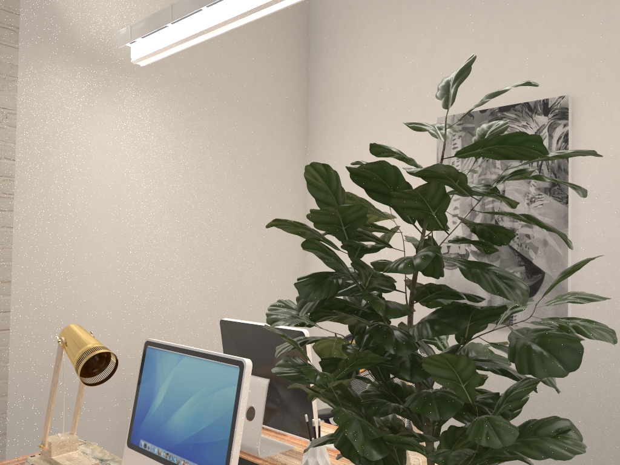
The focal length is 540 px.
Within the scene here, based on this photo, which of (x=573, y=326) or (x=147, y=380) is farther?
(x=147, y=380)

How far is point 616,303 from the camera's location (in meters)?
2.57

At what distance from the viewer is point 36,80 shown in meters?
2.52

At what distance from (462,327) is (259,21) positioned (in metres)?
3.35

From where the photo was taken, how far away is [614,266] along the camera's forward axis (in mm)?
2576

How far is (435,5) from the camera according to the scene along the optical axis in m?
3.27

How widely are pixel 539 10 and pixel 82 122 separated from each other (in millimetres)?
2442

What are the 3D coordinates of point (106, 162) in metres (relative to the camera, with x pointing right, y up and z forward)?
(-1.05, 0.40, 2.78)

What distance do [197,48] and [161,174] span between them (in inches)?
32.1

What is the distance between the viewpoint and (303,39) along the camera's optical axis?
3913 millimetres

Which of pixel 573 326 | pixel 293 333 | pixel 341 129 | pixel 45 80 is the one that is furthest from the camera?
pixel 341 129

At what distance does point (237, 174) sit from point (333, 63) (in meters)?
1.10

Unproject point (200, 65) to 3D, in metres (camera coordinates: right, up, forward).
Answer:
(-0.66, 1.06, 3.22)

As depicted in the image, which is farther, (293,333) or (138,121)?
(138,121)

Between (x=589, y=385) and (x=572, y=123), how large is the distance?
4.29 ft

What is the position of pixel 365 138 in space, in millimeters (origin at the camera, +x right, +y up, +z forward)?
(370, 680, 3583)

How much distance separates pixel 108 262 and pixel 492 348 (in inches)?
83.3

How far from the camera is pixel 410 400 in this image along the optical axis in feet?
2.34

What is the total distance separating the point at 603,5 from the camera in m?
2.65

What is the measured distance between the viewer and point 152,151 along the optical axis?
2974 millimetres

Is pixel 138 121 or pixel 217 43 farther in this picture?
pixel 217 43

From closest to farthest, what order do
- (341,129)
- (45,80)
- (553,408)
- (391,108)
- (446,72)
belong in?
(45,80) → (553,408) → (446,72) → (391,108) → (341,129)

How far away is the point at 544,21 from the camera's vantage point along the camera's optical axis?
9.29 feet
